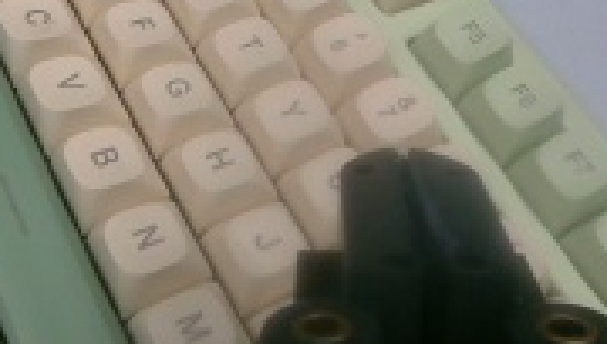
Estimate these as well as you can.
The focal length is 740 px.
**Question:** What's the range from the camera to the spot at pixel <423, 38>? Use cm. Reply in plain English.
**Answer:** In camera coordinates, the spot at pixel <423, 38> has a depth of 16.7cm.

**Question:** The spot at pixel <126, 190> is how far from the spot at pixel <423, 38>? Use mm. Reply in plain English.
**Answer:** A straight line from the spot at pixel <423, 38> to the spot at pixel <126, 190> would be 75mm long.

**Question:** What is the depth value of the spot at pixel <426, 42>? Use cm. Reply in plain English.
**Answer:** The camera sees the spot at pixel <426, 42> at a depth of 16.6cm.

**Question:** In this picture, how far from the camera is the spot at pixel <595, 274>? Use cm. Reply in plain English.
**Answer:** The spot at pixel <595, 274> sits 14.2cm from the camera.

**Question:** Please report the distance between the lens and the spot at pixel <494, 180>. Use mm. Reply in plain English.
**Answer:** The z-distance from the camera to the spot at pixel <494, 180> is 152mm.

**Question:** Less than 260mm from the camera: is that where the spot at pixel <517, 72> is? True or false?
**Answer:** True.

